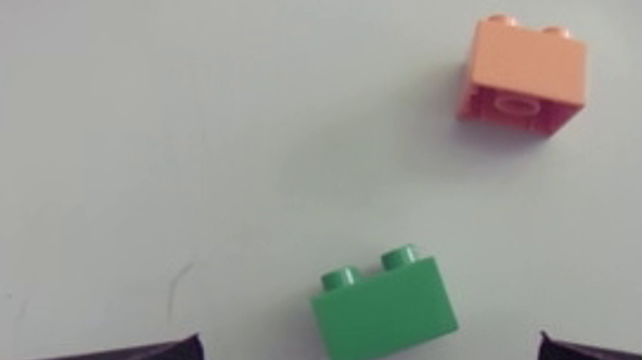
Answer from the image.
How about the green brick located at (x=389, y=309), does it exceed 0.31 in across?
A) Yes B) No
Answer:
A) Yes
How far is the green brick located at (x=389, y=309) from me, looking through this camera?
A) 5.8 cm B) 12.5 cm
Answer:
B) 12.5 cm
